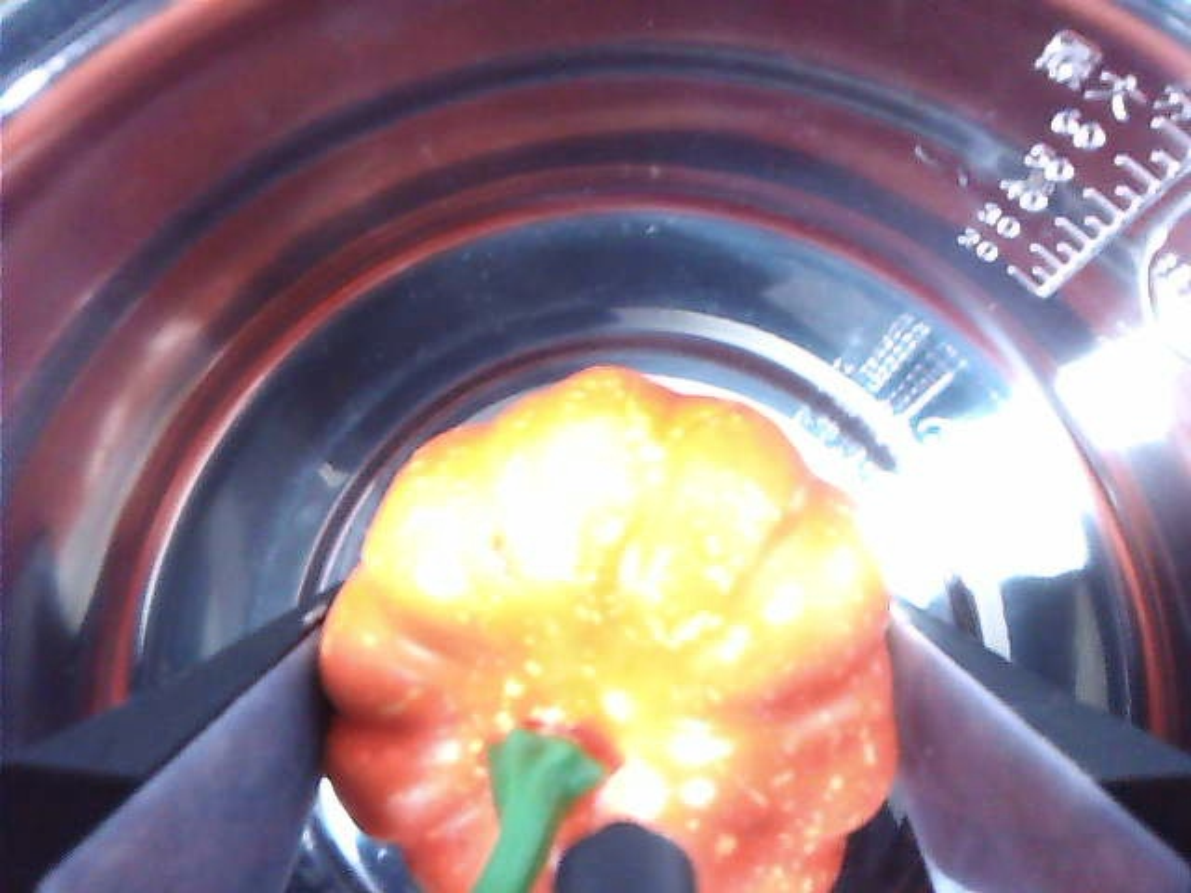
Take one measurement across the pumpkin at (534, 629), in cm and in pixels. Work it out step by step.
Real size ≈ 6.7 cm
Edges: (322, 629), (884, 629)
Apparent size = 884 − 322 = 562 px
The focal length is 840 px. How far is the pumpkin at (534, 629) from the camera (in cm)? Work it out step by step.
Distance = focal length × real size / apparent size = 840 × 6.7 / 562 = 10.0 cm
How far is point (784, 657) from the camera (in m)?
0.089
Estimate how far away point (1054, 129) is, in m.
0.122
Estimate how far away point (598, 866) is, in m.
0.078
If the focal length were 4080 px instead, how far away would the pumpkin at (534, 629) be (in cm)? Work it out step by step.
Distance = focal length × real size / apparent size = 4080 × 6.7 / 562 = 48.6 cm
